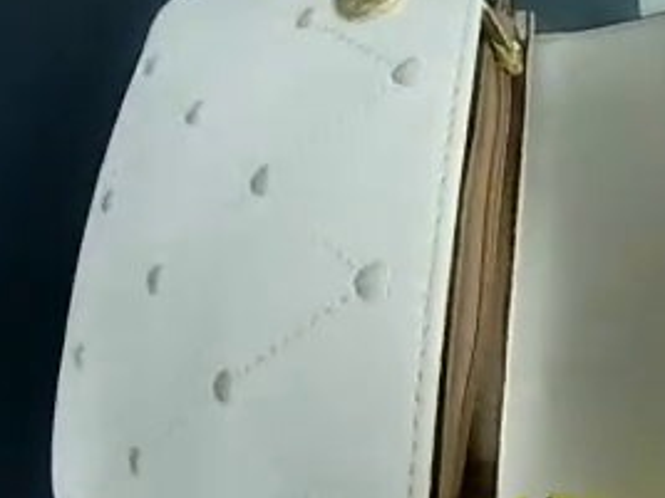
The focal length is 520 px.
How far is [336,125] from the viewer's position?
12.9 centimetres

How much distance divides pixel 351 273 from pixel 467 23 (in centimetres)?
6.6

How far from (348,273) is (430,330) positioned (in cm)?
2.3

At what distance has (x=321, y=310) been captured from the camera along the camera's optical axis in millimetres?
116

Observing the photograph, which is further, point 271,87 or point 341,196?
point 271,87

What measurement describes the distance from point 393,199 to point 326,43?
56mm

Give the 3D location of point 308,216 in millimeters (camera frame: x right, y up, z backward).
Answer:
(-6, 8, -125)

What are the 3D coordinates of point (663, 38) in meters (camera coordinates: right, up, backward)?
(0.085, 0.062, -0.117)

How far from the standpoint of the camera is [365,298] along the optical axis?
0.366ft

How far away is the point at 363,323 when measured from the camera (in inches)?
4.33

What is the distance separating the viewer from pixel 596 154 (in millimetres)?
124

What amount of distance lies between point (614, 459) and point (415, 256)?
2.50 inches

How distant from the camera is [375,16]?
0.13m

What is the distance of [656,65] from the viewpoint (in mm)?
117

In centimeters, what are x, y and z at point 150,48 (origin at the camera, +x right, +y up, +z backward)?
(-8.3, 8.2, -20.2)

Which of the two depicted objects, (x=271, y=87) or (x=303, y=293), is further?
(x=271, y=87)

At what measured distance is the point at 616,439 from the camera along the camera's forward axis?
0.10m

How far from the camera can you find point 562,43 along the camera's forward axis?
5.74 inches

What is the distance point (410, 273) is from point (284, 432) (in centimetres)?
4.3

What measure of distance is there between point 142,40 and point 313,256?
15.7 cm
